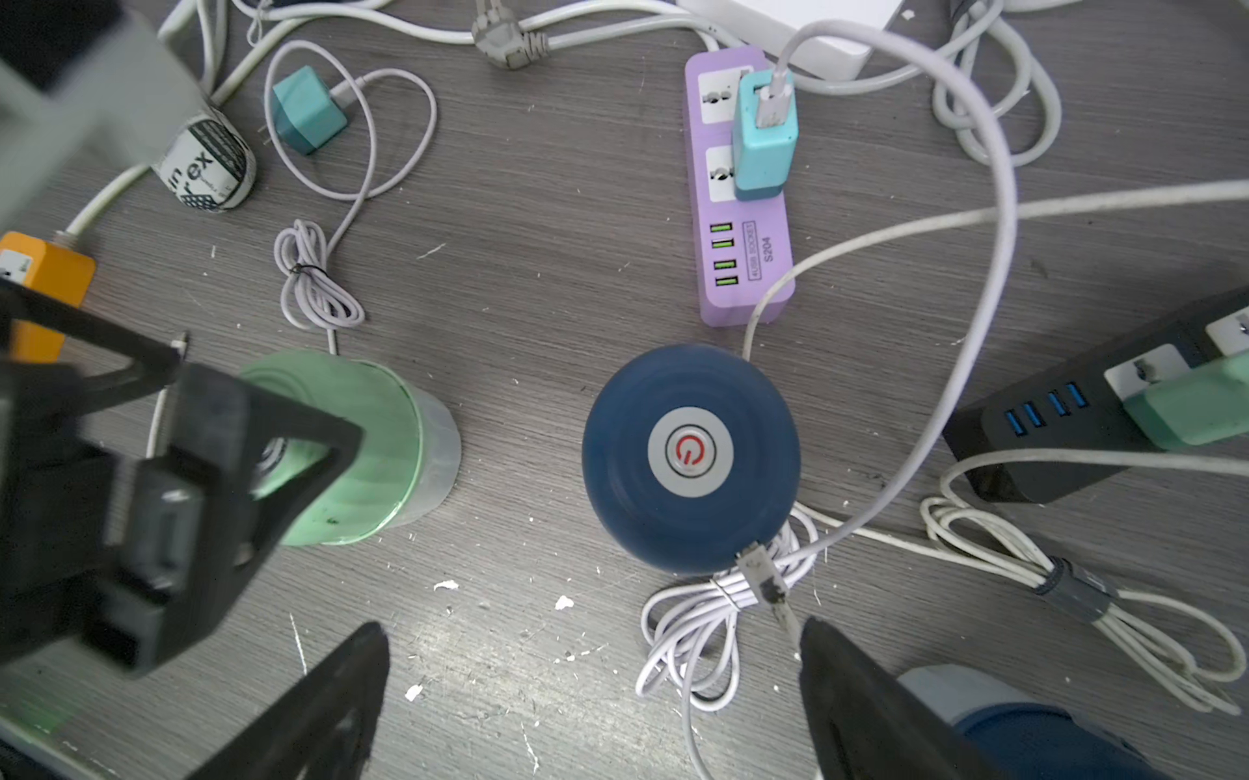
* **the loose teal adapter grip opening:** 0.047 metres
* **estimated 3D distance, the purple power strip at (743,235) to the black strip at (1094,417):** 0.186 metres
